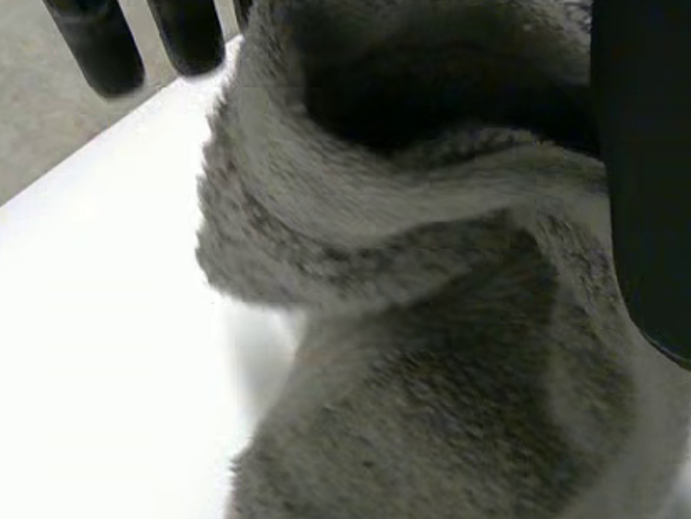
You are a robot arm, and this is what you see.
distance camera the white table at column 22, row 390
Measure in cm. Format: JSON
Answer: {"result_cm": 32.4}
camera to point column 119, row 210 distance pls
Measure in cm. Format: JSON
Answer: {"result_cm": 43.1}
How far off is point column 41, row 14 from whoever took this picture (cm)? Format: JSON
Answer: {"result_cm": 56.6}
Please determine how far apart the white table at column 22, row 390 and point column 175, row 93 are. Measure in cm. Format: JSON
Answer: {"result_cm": 33.9}
